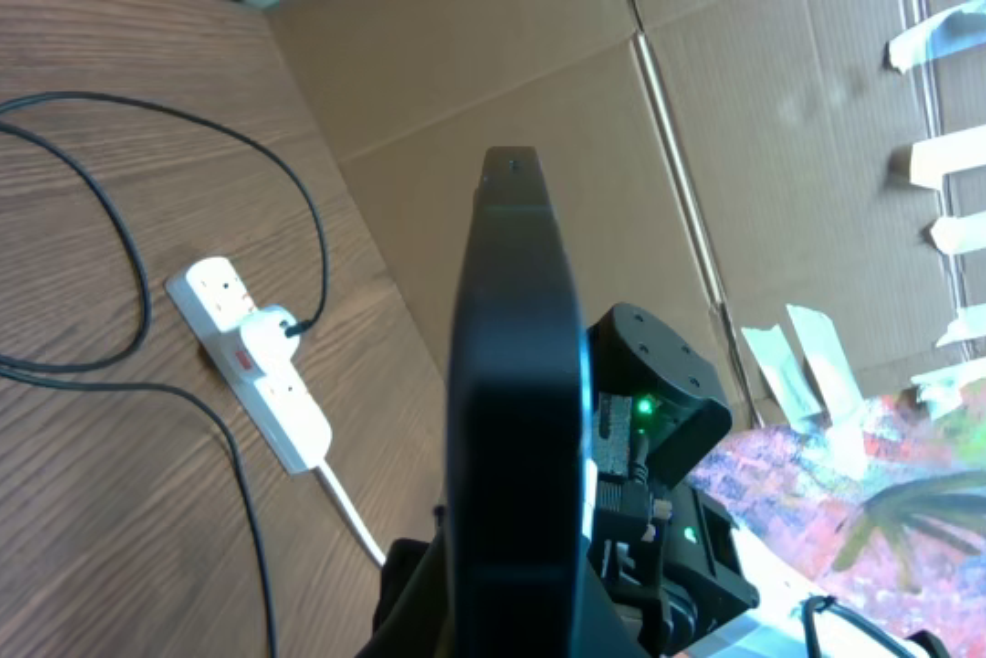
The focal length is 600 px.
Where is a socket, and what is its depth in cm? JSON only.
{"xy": [240, 329], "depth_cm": 47.3}
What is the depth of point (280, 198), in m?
0.671
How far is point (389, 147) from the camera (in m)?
0.817
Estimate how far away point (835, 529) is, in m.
0.999
